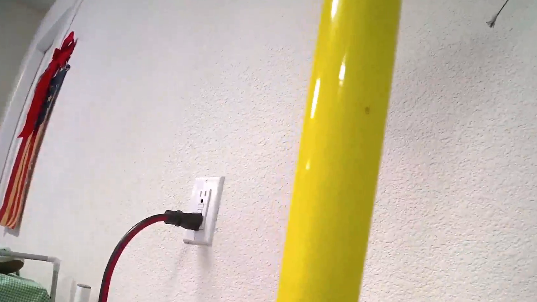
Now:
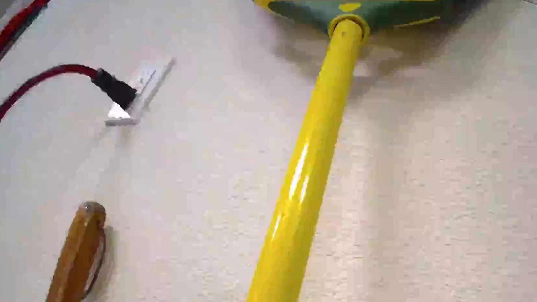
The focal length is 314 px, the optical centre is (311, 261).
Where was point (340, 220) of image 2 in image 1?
out of view
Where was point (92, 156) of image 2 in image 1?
[183, 274]
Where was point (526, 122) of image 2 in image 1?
[531, 261]
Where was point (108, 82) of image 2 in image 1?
[178, 217]
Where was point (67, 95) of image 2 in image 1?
[135, 201]
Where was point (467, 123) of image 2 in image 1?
[479, 265]
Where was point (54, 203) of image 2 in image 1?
out of view
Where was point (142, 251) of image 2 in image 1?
out of view
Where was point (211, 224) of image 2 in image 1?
out of view
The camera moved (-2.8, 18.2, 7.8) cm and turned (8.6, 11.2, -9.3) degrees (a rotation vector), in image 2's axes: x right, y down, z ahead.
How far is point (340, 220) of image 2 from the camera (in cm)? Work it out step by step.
Match in image 1: out of view, so can't triangulate
Depth ≈ 24.1 cm
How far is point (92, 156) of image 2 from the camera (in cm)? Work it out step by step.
Match in image 1: (183, 274)
Lens distortion: too large to triangulate
Depth ≈ 36.4 cm
